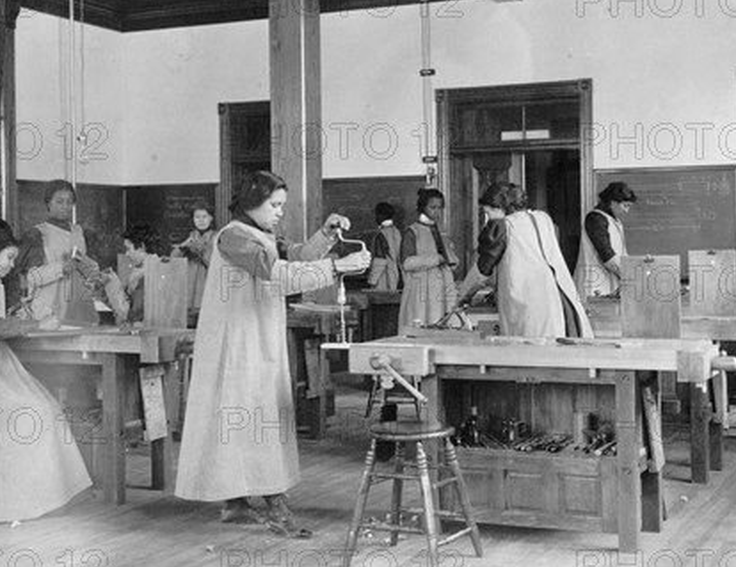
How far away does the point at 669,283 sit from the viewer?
5.60 meters

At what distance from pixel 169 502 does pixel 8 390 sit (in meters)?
1.01

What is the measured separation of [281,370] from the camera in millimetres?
5513

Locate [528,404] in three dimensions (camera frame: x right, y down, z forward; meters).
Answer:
(0.75, 0.56, 5.65)

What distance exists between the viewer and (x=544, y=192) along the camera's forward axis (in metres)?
12.4

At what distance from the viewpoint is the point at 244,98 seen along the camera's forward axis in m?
13.1

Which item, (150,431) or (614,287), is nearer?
(150,431)

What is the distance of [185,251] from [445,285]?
224 cm

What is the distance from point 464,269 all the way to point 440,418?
23.1 ft

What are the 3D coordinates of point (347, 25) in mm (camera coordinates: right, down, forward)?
(-212, -2673, 12547)

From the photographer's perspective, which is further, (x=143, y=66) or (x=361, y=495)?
(x=143, y=66)

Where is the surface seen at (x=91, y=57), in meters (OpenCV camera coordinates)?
(-3.03, -2.47, 13.31)

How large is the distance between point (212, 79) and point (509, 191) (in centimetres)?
783

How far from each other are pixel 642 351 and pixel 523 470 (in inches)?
30.2

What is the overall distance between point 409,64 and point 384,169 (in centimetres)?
109

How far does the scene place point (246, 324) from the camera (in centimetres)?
541

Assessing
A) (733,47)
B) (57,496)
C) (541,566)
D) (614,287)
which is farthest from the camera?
(733,47)

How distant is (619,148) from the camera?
11416mm

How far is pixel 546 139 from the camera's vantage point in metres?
11.8

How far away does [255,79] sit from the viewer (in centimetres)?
1307

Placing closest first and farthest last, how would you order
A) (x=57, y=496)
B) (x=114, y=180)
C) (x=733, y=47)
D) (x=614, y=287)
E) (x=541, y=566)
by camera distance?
(x=541, y=566) < (x=57, y=496) < (x=614, y=287) < (x=733, y=47) < (x=114, y=180)

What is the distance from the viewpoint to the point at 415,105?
12.2 m

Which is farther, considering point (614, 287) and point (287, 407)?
point (614, 287)
